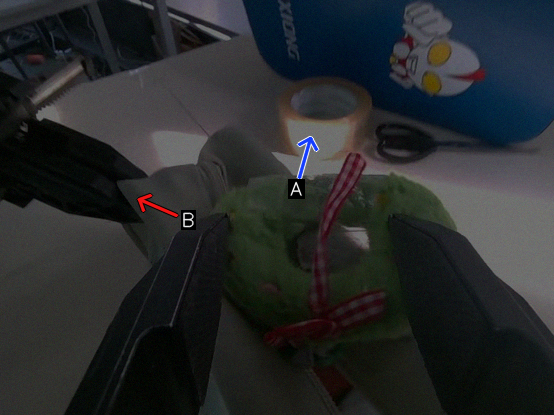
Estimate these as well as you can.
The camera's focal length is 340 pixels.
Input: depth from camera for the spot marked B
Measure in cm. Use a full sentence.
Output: Along the camera's viewing axis, the spot marked B is 13.7 centimetres out.
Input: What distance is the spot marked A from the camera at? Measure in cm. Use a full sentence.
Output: The spot marked A sits 36.2 centimetres from the camera.
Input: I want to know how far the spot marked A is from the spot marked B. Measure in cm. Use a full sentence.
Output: Between the spot marked A and the spot marked B, the distance is 25.3 centimetres.
